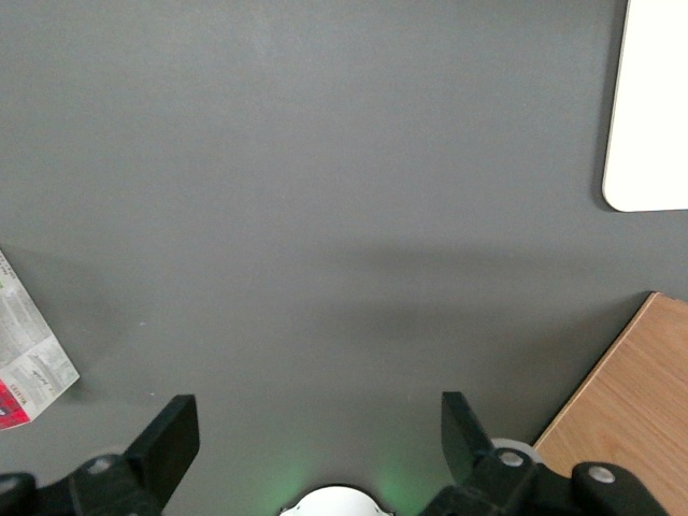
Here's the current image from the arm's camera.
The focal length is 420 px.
* **dist the red cookie box @ (27, 354) to the cream-white tray @ (651, 109):** 82.2 centimetres
* **dist point (132, 142) to point (271, 270):** 22.7 centimetres
* **dist point (531, 306) to point (542, 417):** 18.5 centimetres
